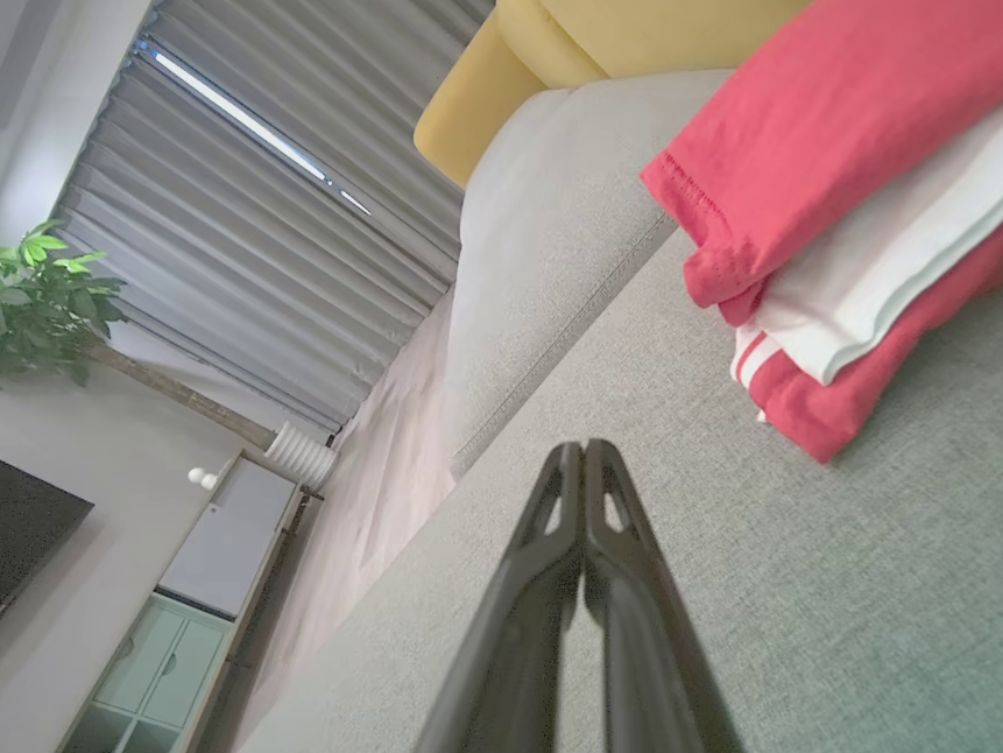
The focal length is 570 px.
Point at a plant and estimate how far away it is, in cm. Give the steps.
Location: (35, 304)
Opposite edges: (29, 232), (34, 370)
Size in pixels = sqrt((34 - 29)^2 + (370 - 232)^2) = 138 px
Physical size: about 67.2 cm
Depth = focal length * physical size / size in pixels = 570 * 67.2 / 138 = 277.6 cm
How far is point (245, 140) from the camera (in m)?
3.18
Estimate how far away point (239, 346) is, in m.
3.71
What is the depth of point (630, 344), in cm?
32.6
